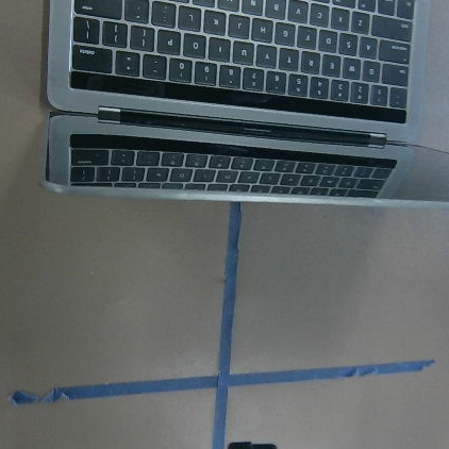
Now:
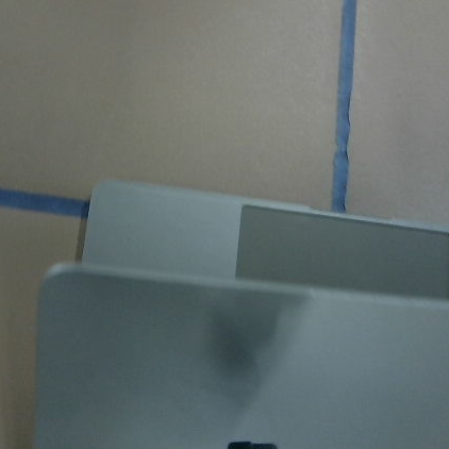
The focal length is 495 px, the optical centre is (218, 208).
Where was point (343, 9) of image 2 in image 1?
out of view
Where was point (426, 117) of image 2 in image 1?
out of view
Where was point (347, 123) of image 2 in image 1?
out of view
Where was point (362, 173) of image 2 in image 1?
out of view
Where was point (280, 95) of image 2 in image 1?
out of view
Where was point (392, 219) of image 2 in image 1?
out of view
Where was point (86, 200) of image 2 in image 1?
out of view
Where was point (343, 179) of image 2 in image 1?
out of view
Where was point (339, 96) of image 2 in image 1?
out of view
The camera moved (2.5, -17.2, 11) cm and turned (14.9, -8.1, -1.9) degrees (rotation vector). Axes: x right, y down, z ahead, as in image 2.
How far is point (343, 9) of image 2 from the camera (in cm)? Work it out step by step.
In image 1: out of view, so can't triangulate
Depth by eye ≈ 32.9 cm
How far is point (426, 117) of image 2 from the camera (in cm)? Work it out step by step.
In image 1: out of view, so can't triangulate
Depth by eye ≈ 32.9 cm
